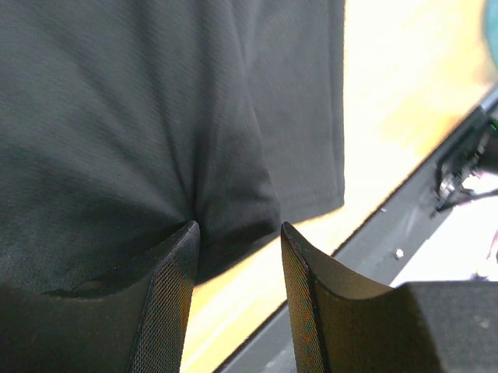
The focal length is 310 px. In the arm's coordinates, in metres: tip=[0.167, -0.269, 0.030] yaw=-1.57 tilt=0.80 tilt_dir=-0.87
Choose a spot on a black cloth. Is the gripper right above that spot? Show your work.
Black cloth: pixel (154, 116)
Going straight down, the gripper lands at: (216, 214)
Gap right in the picture ≈ -0.027 m
Gap up in the picture ≈ 0.054 m
Picture right, in the arm's axes = (cos(yaw), sin(yaw)) = (cos(-1.57), sin(-1.57)) = (0.001, -1.000)
Picture up, in the arm's axes = (-sin(yaw), cos(yaw)) = (1.000, 0.001)
Move = gap right · picture right + gap up · picture up = -0.027 · (0.001, -1.000) + 0.054 · (1.000, 0.001) = (0.054, 0.027) m
Goal = tip + move = (0.167, -0.269) + (0.054, 0.027) = (0.221, -0.242) m
Distance to move = √(0.054² + 0.027²) = 0.060 m
Lined up (within 0.02 m)? 0.060 ≥ 0.02, so no
